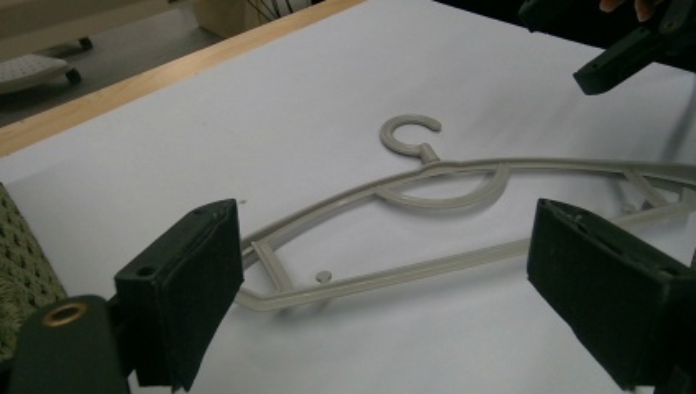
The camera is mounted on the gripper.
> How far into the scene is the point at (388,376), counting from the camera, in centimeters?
20.1 cm
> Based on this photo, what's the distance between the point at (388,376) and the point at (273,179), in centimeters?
18.0 cm
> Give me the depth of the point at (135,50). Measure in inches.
67.5 in
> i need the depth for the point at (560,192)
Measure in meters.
0.294 m
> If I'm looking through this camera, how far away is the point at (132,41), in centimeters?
177.6 cm
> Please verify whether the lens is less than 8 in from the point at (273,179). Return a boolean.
false
